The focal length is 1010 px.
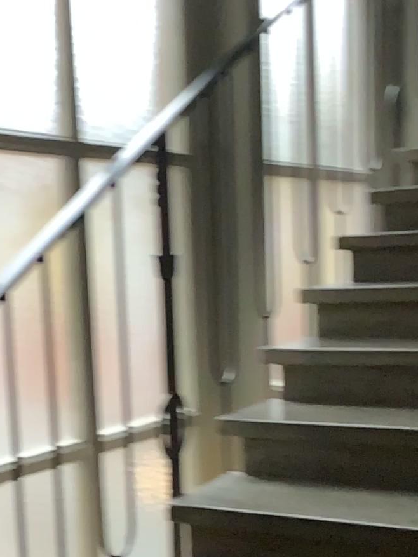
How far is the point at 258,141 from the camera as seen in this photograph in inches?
127

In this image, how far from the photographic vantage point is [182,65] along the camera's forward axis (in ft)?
11.3

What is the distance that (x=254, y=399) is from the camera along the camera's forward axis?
121 inches

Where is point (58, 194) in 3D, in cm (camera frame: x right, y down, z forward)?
(-43, -24, 289)

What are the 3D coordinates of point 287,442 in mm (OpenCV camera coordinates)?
(203, 424, 2608)

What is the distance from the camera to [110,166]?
2.68 meters

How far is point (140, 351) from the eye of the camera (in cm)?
323

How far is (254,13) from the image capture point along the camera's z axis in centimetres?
345

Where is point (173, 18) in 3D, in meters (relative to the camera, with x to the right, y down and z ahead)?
(-0.12, -0.87, 3.45)

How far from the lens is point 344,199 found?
4012 mm

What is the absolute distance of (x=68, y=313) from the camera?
7.07 feet

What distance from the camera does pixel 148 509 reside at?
97.4 inches
